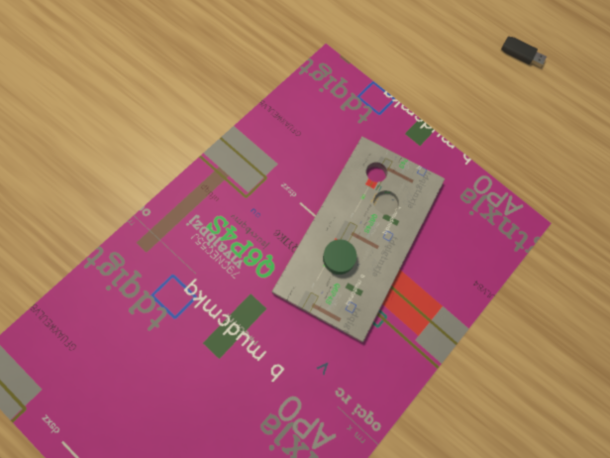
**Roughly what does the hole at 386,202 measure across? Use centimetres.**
2.4 centimetres

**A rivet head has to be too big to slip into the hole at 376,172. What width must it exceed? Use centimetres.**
2.0 centimetres

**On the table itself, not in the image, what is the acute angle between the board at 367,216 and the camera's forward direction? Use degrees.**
26 degrees

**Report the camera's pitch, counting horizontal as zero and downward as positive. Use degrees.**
72 degrees

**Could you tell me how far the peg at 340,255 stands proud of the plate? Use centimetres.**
1.2 centimetres

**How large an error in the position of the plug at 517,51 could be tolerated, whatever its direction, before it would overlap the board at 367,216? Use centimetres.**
17.1 centimetres

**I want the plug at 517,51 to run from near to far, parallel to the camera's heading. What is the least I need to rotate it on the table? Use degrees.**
63 degrees

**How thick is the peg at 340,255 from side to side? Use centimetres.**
2.8 centimetres

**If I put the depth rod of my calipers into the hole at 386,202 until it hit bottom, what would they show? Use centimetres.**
0.6 centimetres

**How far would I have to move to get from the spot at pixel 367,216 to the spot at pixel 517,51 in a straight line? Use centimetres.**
24.9 centimetres

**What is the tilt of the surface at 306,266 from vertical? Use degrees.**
90 degrees

